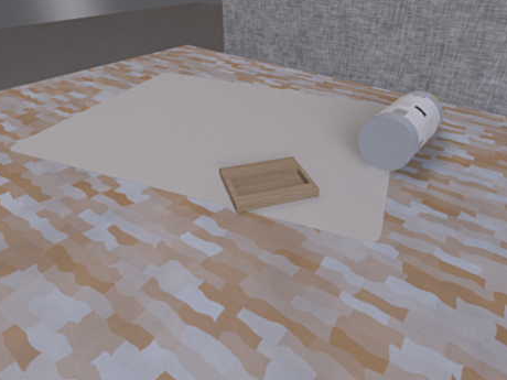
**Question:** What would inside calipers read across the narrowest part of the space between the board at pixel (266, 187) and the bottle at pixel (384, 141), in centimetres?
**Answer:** 7.2 centimetres.

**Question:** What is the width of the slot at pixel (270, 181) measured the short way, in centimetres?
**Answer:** 2.9 centimetres.

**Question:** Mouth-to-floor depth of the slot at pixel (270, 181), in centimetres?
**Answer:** 0.7 centimetres.

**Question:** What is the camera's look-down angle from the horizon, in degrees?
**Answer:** 35°.

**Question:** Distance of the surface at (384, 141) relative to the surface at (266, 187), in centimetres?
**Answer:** 13.4 centimetres.

